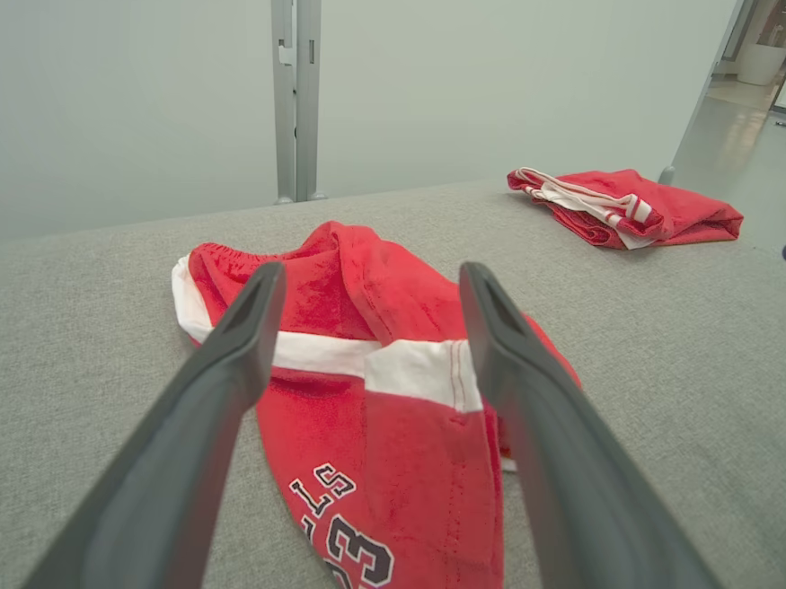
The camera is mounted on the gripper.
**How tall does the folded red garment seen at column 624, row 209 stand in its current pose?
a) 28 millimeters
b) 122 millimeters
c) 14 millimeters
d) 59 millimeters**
d) 59 millimeters

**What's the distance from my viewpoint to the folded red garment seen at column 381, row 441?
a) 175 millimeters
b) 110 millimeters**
a) 175 millimeters

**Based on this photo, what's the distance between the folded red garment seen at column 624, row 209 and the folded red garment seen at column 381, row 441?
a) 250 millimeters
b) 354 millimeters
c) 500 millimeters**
b) 354 millimeters

